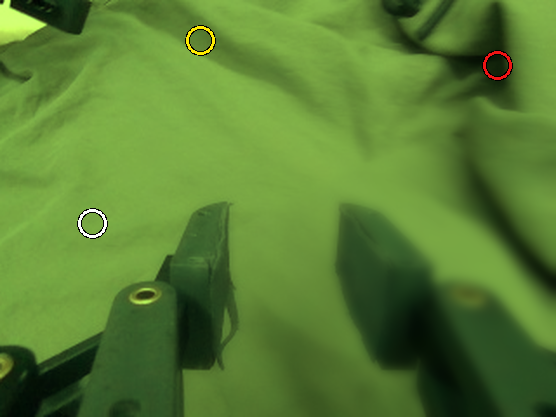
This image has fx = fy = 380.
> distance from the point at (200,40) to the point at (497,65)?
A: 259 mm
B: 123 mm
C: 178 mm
C
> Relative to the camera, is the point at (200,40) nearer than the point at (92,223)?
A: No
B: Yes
A
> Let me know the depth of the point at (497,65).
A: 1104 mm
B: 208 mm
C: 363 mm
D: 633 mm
B
